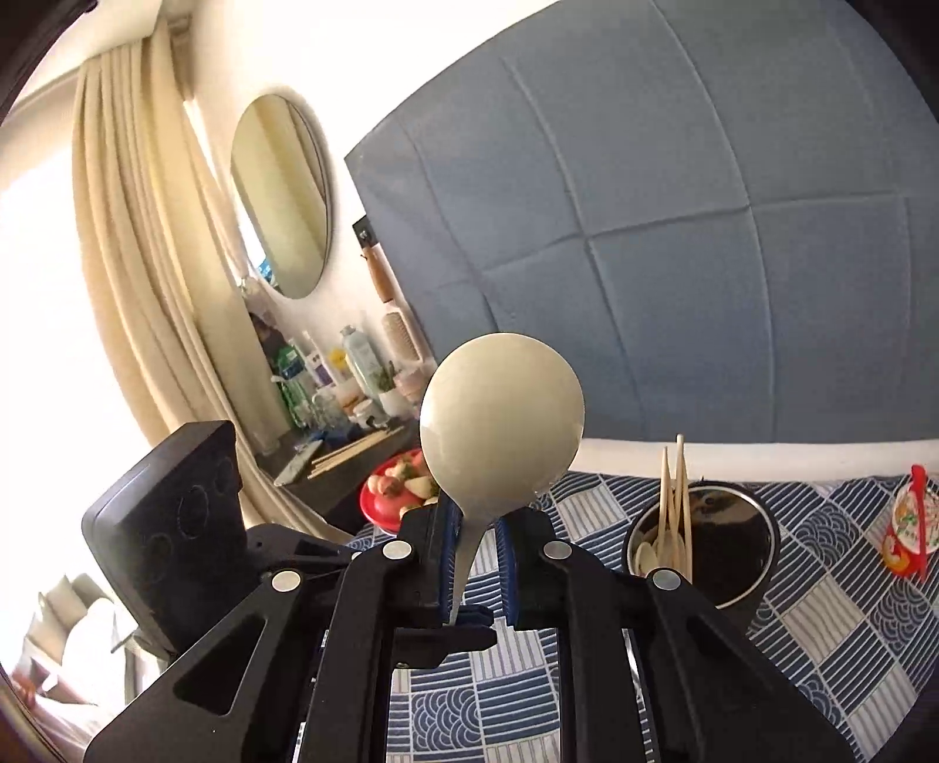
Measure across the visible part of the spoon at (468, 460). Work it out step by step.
Real span ≈ 3.2 cm
Endpoints: (420, 424), (527, 504)
Apparent span = √((527 - 420)² + (504 - 424)²) = 134 px
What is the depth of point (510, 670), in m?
0.274
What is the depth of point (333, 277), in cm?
76.6
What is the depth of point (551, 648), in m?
0.282
